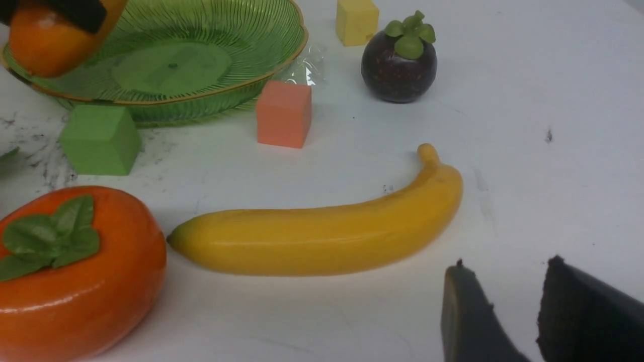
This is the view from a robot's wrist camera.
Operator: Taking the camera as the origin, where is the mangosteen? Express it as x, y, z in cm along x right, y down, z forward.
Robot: (5.5, -10.7, 37.1)
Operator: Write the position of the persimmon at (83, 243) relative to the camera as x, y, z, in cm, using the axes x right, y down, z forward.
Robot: (-11.1, 2.4, 20.5)
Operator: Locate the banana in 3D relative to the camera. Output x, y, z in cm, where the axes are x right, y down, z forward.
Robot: (0.0, 2.9, 25.4)
